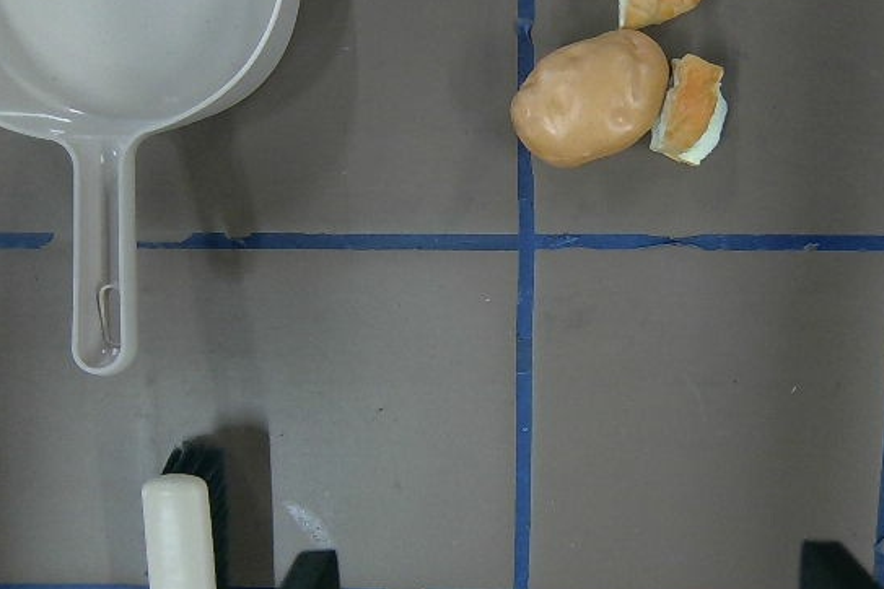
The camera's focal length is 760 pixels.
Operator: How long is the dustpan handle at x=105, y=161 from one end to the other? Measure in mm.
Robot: about 127 millimeters
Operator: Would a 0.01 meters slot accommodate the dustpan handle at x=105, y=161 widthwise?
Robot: nope
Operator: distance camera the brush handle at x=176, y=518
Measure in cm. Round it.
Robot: about 45 centimeters
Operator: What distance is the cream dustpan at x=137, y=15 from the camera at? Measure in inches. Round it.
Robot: about 18 inches
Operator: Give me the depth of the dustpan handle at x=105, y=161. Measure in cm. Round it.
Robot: about 41 centimeters
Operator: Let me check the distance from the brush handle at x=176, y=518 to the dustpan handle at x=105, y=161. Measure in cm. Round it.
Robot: about 21 centimeters
